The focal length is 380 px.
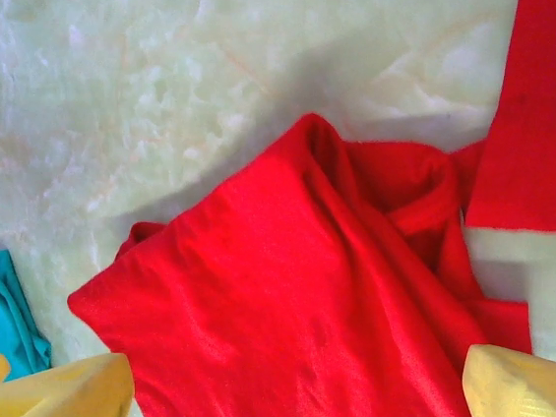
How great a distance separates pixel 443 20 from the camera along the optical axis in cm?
15.3

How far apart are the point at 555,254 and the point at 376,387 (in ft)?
0.311

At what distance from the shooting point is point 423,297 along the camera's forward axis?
15.6cm

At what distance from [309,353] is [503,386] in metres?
0.125

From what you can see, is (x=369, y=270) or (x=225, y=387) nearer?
(x=369, y=270)

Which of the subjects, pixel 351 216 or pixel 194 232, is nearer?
pixel 351 216

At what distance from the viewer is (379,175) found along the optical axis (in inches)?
6.73

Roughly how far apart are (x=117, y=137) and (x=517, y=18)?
253 millimetres

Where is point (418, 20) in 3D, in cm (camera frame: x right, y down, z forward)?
(5.8, -7.8, 15.8)

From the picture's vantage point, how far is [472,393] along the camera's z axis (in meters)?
0.088

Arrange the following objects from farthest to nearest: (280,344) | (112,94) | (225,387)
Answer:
(112,94) > (225,387) > (280,344)

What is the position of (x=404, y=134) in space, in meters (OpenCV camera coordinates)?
(0.057, -0.033, 0.171)

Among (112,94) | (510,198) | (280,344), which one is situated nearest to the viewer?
(510,198)

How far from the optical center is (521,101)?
13.8 centimetres

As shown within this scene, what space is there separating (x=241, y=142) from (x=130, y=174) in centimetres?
10.9

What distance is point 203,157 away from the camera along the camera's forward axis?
242 mm

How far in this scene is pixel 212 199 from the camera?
212mm

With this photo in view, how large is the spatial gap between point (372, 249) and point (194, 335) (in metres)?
0.142

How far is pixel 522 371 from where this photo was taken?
73 mm

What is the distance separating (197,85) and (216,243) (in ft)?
0.314

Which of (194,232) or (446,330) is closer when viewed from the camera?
(446,330)

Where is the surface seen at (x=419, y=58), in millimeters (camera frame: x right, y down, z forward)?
(60, -64, 161)

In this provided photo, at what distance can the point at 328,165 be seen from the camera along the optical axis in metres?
0.170
